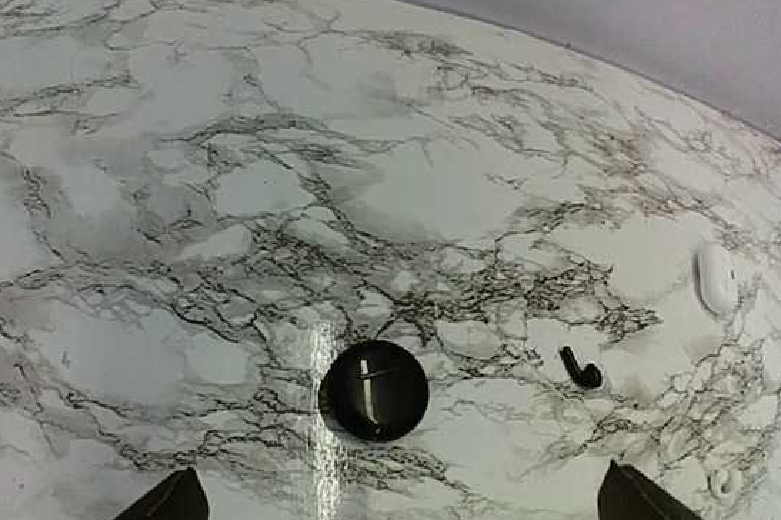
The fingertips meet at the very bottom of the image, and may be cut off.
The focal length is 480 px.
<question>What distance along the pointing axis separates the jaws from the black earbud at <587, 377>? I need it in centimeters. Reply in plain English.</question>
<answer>The axial distance from the jaws to the black earbud at <587, 377> is 15.2 cm.</answer>
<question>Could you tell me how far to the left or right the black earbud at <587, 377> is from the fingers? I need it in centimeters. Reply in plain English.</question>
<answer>The side-to-side move that centers the gripper on the black earbud at <587, 377> is 11.3 cm right.</answer>
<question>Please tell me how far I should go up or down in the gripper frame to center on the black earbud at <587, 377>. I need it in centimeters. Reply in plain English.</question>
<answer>The up/down move of the end effector in its own frame that lines it up with the black earbud at <587, 377> is 9.4 cm down.</answer>
